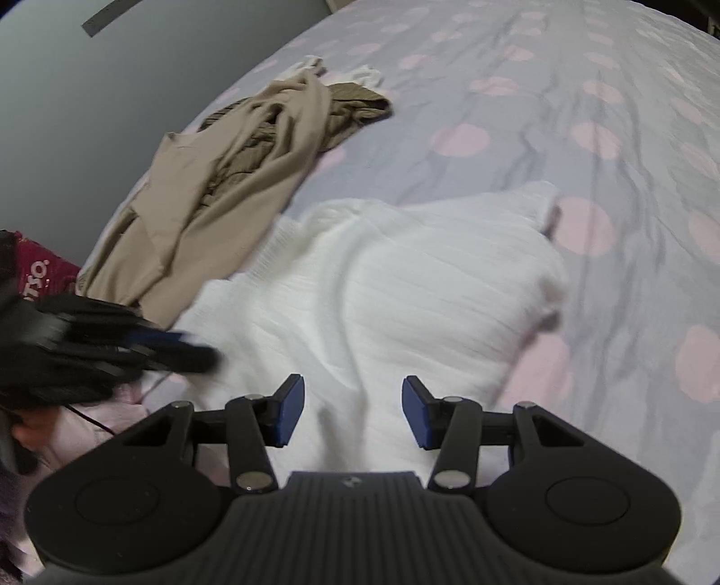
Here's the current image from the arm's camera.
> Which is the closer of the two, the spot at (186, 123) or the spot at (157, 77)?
spot at (157, 77)
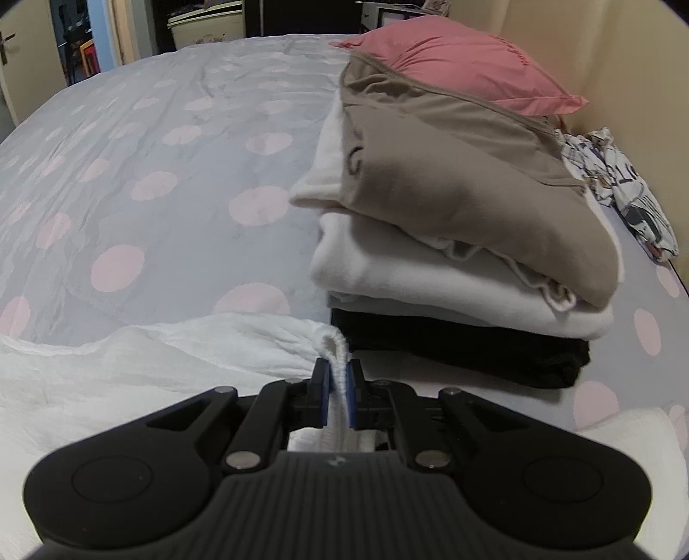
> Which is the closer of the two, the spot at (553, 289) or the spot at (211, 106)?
spot at (553, 289)
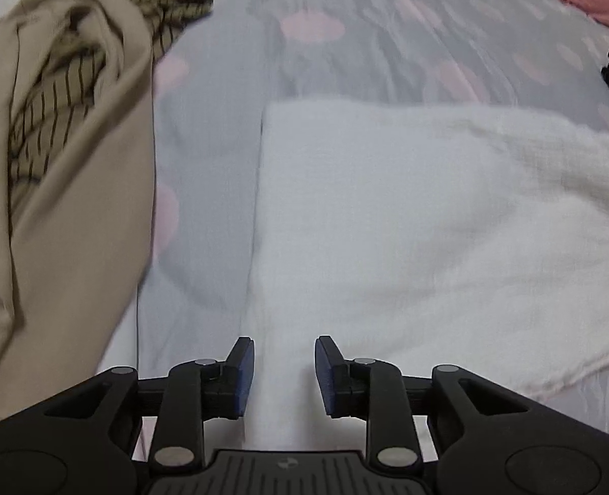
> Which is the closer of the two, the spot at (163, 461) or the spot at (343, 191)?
spot at (163, 461)
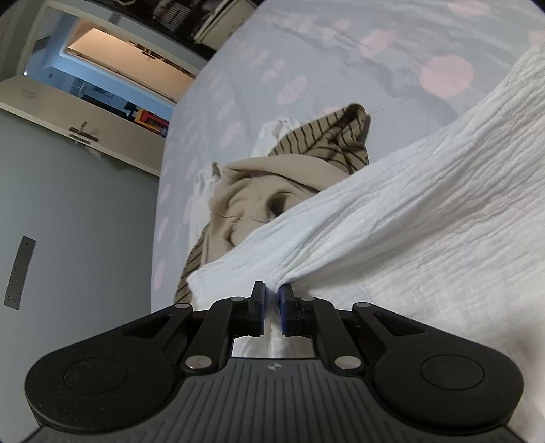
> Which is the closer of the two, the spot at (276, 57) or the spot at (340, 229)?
spot at (340, 229)
